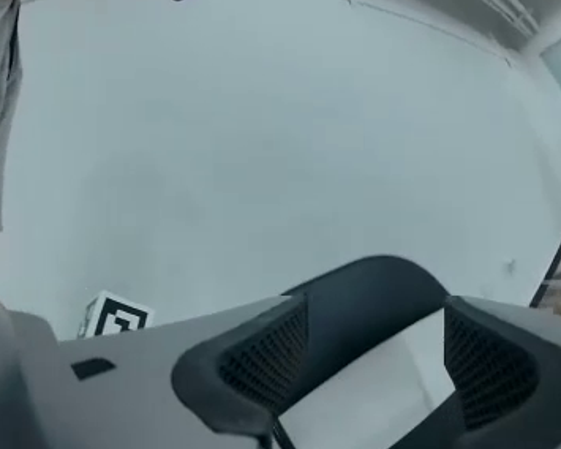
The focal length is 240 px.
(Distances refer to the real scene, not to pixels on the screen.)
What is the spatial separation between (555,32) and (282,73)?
3.58 meters

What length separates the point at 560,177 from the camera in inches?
41.38

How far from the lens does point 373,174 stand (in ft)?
2.48

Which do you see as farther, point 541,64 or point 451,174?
point 541,64

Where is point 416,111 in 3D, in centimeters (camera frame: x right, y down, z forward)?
(59.4, -51.1, 87.1)

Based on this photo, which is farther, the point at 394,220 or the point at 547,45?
the point at 547,45

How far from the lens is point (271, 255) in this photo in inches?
25.31

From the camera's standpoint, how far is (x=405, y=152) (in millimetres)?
806

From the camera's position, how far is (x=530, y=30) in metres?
1.23

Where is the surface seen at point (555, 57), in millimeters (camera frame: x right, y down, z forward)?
(3233, -1999, 1140)

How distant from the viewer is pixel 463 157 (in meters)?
0.87

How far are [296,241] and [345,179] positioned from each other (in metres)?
0.26

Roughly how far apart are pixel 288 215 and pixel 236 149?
243 millimetres

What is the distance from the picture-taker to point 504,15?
1176 millimetres

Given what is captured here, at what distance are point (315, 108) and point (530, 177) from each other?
1.51 metres

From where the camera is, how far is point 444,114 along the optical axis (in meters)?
0.91

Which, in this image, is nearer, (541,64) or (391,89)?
(391,89)

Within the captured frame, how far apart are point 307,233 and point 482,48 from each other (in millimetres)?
2377

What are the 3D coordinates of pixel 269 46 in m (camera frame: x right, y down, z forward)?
(-0.087, -0.668, 0.789)

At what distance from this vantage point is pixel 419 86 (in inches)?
36.24

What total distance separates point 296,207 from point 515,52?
3.62 m
